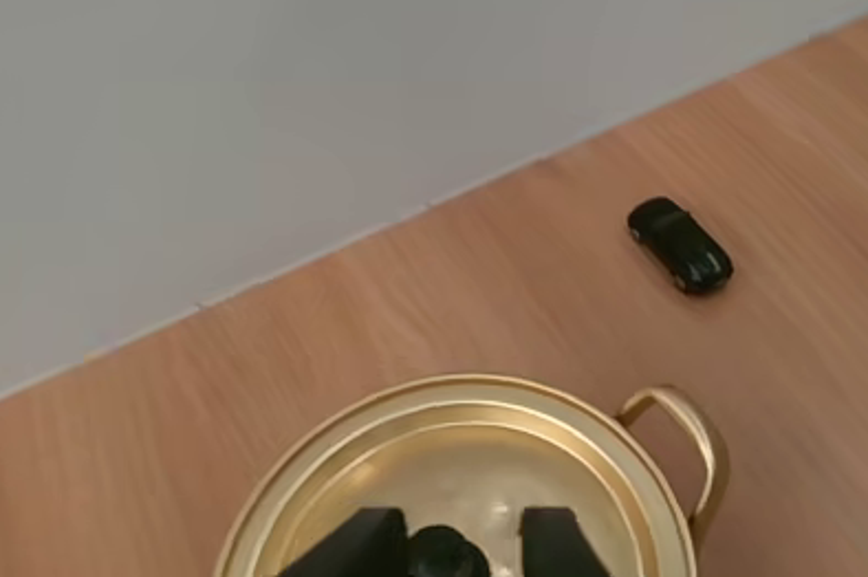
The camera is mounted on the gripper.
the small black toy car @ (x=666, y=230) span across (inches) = 1
